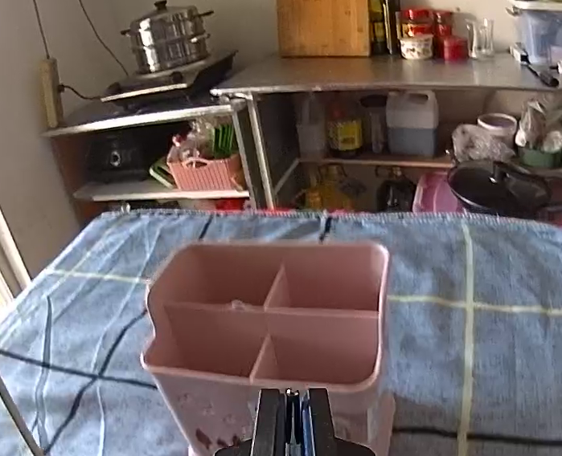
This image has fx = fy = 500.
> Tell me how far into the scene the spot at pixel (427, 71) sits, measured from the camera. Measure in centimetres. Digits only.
125.2
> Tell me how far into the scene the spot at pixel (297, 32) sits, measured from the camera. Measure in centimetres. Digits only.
155.9
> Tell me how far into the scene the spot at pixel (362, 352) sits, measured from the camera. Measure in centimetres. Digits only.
29.1
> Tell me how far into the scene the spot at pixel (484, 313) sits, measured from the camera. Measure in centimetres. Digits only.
43.4
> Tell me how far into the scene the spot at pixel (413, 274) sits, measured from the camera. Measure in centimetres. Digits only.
50.0
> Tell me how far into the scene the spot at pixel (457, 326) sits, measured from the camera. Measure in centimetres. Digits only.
42.6
